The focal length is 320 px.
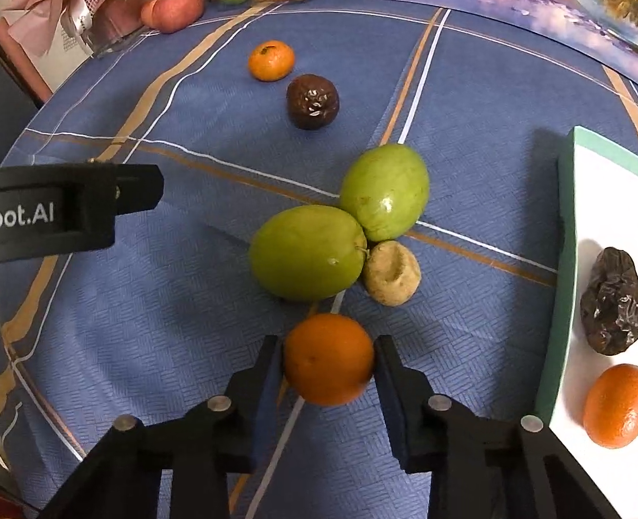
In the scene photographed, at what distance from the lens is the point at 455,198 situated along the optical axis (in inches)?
5.88

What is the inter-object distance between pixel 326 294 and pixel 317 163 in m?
0.084

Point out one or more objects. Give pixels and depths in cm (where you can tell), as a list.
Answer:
- white tray (563, 239): 11.9 cm
- dark brown fruit (312, 101): 16.4 cm
- small tan fruit (391, 273): 12.2 cm
- dark wrinkled fruit (613, 309)
- orange (329, 359): 10.2 cm

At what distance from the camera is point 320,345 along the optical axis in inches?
4.13

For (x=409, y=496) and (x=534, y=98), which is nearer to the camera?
(x=409, y=496)

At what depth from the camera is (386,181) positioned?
0.124 m

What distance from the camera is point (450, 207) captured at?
148 mm

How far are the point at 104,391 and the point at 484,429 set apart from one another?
182 millimetres

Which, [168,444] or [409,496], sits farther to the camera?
[409,496]

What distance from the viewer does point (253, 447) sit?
67mm

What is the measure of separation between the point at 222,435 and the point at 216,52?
1.042ft

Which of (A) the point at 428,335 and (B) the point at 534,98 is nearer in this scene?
(A) the point at 428,335

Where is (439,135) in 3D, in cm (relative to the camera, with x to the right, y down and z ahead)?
(7.1, -7.4, 16.6)

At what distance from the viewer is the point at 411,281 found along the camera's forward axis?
0.396ft

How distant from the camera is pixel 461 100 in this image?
17.4 cm

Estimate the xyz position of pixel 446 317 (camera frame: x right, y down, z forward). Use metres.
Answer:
(0.056, 0.025, 0.128)

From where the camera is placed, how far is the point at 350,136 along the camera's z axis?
176mm

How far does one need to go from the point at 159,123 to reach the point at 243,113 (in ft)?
0.263
